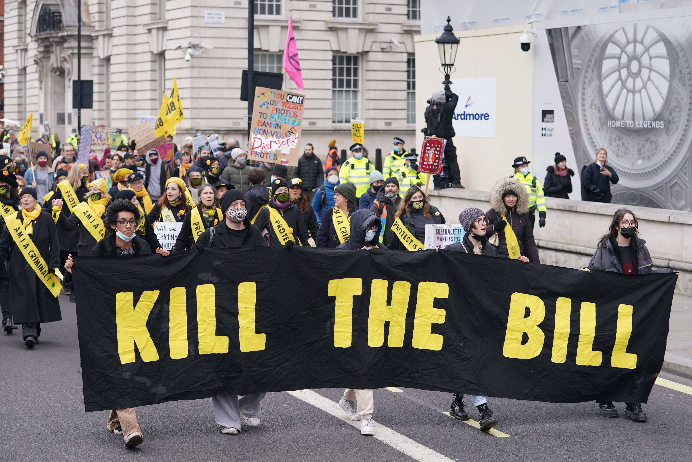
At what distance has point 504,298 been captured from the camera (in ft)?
23.0

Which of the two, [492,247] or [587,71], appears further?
[587,71]

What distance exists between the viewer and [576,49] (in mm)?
17375

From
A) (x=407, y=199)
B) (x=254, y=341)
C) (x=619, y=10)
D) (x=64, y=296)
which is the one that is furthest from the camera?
(x=619, y=10)

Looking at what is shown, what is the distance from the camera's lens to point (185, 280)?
6660 millimetres

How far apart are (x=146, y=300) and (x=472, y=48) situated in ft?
46.7

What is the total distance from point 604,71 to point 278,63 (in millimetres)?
20456

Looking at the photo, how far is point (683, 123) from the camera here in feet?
50.9

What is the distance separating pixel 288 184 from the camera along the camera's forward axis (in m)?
10.6

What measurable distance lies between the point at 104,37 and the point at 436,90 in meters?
25.3

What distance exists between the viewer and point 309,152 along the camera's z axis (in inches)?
807

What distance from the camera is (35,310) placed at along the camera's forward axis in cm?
980

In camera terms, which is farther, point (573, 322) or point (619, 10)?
point (619, 10)

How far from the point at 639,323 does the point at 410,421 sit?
6.21 feet

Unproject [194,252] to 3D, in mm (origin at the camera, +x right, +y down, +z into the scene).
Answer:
(-1086, 152, 6703)

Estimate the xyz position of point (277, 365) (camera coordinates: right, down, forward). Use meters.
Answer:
(-0.50, 0.97, 6.76)

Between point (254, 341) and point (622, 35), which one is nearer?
point (254, 341)

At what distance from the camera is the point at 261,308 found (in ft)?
22.3

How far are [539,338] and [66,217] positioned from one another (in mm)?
7320

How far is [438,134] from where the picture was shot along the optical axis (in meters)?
17.8

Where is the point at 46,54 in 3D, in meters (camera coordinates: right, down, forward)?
(-15.18, -8.95, 47.47)

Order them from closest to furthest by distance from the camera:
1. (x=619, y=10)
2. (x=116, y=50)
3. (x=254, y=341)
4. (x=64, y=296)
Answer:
(x=254, y=341)
(x=64, y=296)
(x=619, y=10)
(x=116, y=50)

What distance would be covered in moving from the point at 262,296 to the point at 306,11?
30534 millimetres
